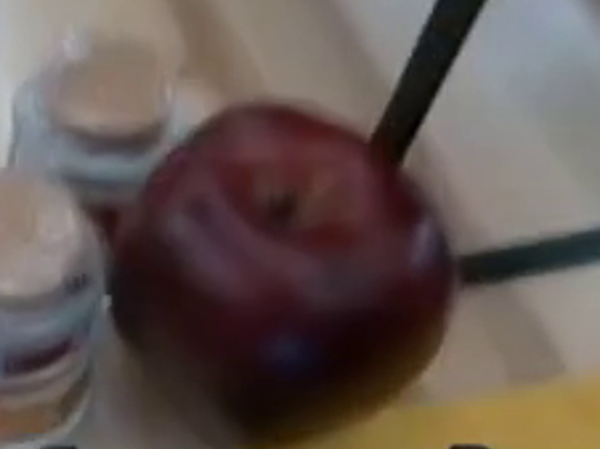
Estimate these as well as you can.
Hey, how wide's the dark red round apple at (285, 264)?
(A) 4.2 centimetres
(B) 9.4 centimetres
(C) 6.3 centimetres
C
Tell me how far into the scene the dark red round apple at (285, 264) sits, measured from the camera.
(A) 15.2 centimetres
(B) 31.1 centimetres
A
